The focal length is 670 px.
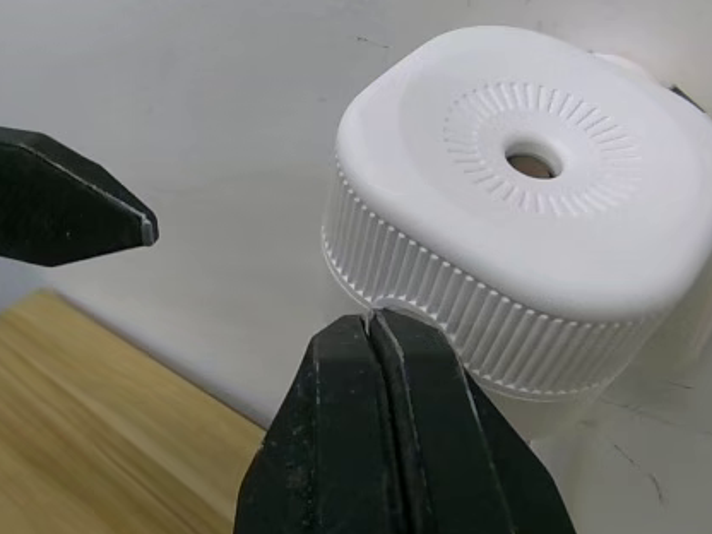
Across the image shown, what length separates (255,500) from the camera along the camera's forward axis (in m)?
0.063

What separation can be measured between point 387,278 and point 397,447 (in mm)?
37

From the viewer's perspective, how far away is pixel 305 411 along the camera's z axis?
0.238ft

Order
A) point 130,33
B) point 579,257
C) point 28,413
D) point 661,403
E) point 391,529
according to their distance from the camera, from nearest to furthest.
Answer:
point 391,529
point 579,257
point 661,403
point 130,33
point 28,413

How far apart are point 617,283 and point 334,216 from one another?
43 millimetres

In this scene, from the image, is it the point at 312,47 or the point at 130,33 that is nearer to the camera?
the point at 312,47

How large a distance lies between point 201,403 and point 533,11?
13.14 inches

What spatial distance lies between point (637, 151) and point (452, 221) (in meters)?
0.038

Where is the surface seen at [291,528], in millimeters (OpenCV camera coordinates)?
(-6, 24, 60)

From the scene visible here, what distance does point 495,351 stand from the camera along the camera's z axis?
0.321 ft

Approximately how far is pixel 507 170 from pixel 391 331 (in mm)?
34

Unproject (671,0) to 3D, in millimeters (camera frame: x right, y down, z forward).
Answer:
(62, -52, 133)

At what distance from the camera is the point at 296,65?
0.237m

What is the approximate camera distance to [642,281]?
0.092 m

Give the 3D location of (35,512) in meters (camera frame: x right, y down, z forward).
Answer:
(-0.183, 0.141, 0.367)

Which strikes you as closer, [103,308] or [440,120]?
[440,120]

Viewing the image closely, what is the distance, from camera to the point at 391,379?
7.7cm

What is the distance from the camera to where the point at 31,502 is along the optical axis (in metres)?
0.373

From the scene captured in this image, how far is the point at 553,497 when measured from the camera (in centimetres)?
6.7

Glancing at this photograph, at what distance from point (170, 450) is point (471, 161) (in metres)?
0.339

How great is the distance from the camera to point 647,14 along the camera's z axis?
0.137 metres

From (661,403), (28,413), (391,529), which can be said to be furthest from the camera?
(28,413)

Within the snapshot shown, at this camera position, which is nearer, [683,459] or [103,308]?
[683,459]
